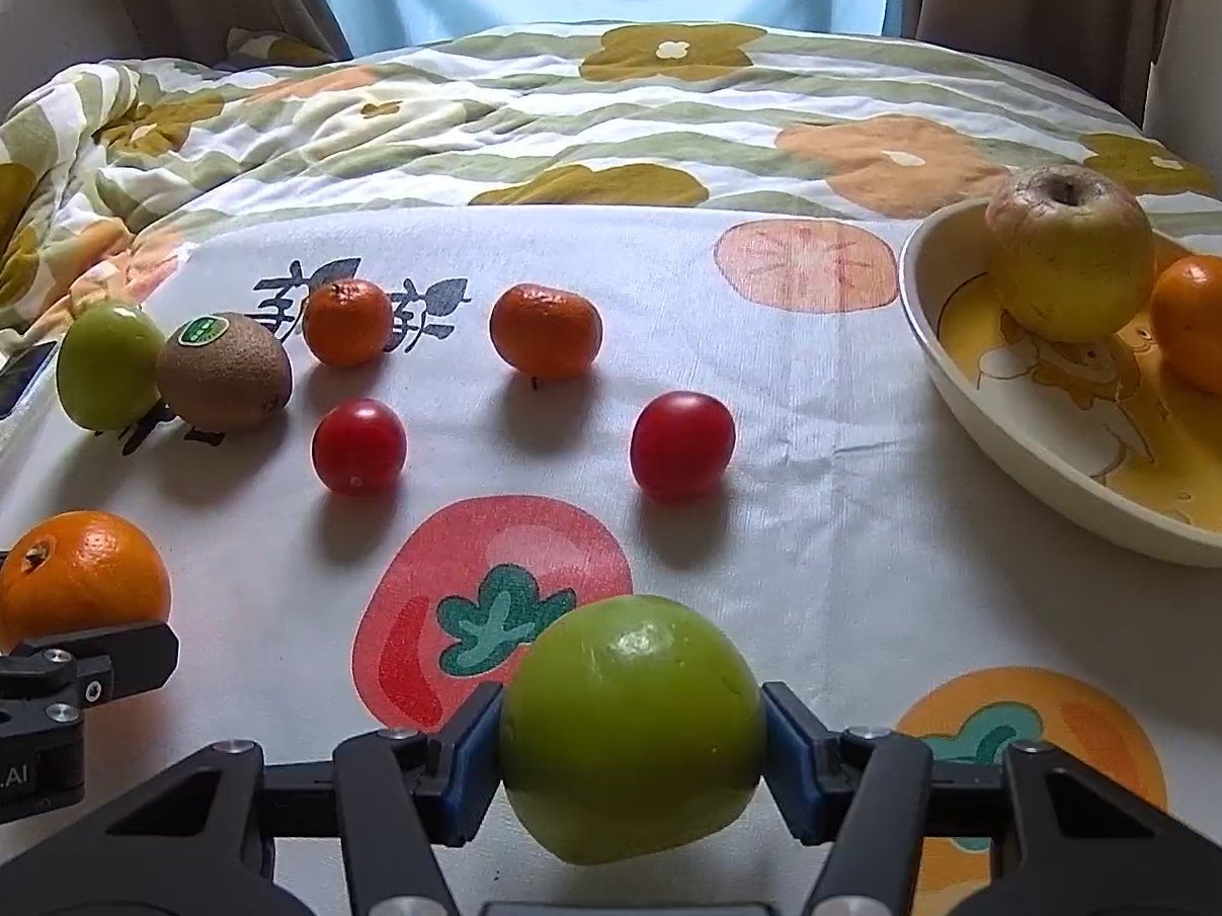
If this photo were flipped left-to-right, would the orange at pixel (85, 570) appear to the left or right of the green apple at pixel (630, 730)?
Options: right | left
right
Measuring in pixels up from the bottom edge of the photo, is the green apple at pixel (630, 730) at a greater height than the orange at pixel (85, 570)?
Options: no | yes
no
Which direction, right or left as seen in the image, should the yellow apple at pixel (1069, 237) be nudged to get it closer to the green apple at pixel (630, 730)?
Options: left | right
left
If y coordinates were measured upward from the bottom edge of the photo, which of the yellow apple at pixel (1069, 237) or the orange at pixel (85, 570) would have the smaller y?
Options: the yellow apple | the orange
the orange
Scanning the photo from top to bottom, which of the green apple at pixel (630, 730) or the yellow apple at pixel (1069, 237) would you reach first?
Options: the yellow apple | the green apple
the yellow apple
